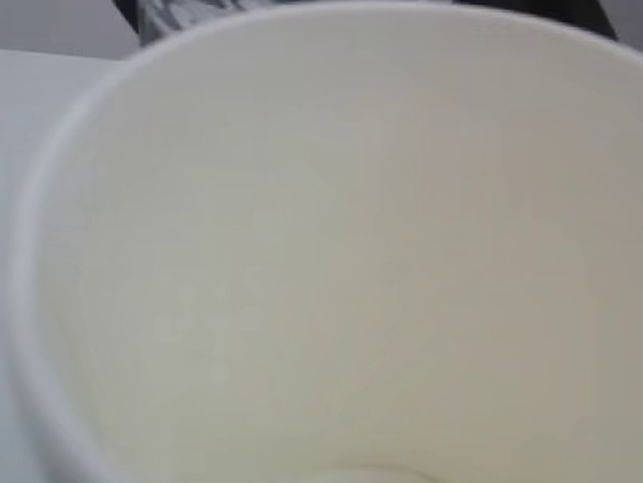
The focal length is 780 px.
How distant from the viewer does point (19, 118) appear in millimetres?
520

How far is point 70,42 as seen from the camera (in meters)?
0.715

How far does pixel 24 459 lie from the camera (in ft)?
0.930

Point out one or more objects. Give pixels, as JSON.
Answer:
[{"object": "paper cup", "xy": [406, 369]}]

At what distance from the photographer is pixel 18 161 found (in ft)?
1.546

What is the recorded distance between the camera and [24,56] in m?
0.607
